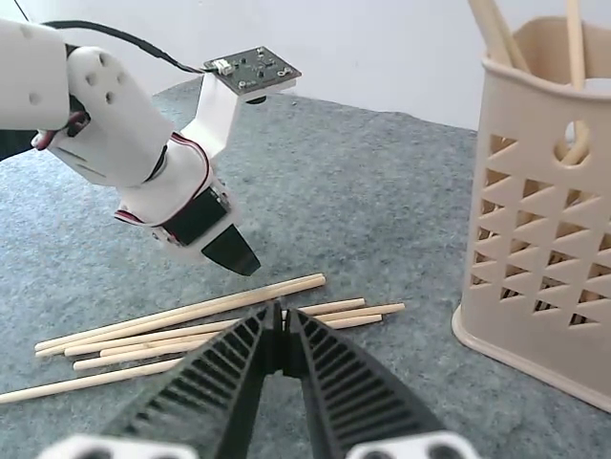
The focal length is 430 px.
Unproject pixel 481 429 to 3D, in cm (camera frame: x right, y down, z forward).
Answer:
(8.0, 9.5, 20.7)

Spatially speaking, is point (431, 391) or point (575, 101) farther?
point (431, 391)

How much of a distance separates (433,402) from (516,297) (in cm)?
6.7

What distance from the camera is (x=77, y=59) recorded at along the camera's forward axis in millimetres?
172

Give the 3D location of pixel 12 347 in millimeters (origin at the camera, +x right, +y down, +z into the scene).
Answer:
(-197, 77, 280)

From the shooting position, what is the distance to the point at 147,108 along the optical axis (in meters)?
0.201

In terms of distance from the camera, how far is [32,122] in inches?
6.57

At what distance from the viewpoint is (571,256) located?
0.179 m

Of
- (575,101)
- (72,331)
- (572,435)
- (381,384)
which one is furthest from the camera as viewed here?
(72,331)

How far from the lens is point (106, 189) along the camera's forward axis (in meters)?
0.426

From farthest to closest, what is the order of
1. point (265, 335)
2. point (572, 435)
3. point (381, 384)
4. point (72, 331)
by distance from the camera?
1. point (72, 331)
2. point (572, 435)
3. point (265, 335)
4. point (381, 384)

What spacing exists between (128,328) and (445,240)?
0.734 feet

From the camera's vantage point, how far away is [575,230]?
171 millimetres

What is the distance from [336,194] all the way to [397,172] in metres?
0.061

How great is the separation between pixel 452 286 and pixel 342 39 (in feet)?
1.265

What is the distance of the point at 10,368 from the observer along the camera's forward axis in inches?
10.51

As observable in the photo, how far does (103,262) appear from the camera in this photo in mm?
338

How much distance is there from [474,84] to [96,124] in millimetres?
398

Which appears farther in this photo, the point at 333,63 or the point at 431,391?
the point at 333,63

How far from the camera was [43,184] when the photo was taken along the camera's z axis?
450 millimetres

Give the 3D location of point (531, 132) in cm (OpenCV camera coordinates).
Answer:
(8.0, -3.6, 15.9)

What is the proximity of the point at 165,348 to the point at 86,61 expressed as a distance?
0.165 metres

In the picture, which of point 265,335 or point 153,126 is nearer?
point 265,335
